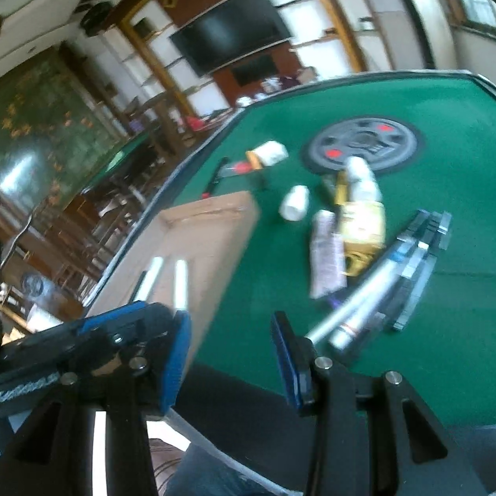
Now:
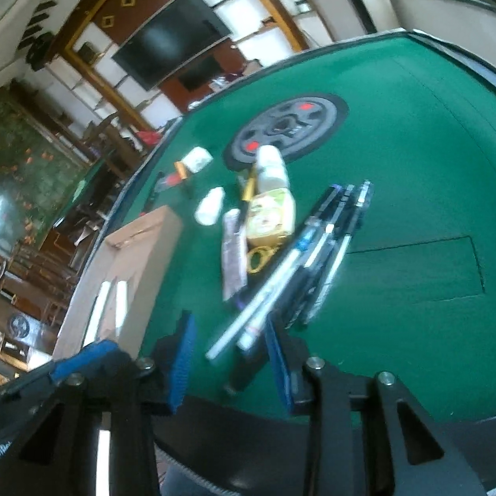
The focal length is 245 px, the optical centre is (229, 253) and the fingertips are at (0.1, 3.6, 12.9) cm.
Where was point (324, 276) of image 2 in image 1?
[414, 289]
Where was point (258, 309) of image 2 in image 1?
[355, 310]
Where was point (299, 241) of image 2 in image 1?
[393, 253]
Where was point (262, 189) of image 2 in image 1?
[356, 198]
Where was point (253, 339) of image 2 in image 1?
[348, 338]
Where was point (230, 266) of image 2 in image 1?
[322, 265]
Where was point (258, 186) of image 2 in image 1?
[352, 194]
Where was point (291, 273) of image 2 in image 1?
[390, 282]
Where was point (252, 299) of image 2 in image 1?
[346, 300]
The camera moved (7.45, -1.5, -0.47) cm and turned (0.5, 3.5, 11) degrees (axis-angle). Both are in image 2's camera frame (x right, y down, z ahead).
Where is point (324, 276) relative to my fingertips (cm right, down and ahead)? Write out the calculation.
Same point in image 1: (414, 289)
Lens distortion: too large to triangulate
Estimated depth ≈ 17.4 cm
Right of the camera ≈ 7.1 cm
Down from the camera ≈ 1.7 cm
From the fingertips = (right, down, depth) − fingertips = (7.1, 1.7, 17.4) − (0.1, 3.6, 12.9) = (7.0, -1.9, 4.5) cm
Between the fingers? no
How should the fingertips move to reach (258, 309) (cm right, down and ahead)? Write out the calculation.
Same point in image 1: (355, 310)
Lens distortion: too large to triangulate
Estimated depth ≈ 18.4 cm
Right of the camera = (x − centre x) × depth / focal length = (258 − 229) × 18.4 / 245 = 2.2 cm
Down from the camera = (y − centre y) × depth / focal length = (309 − 253) × 18.4 / 245 = 4.2 cm
From the fingertips = (right, down, depth) − fingertips = (2.2, 4.2, 18.4) − (0.1, 3.6, 12.9) = (2.1, 0.6, 5.5) cm
Between the fingers? no
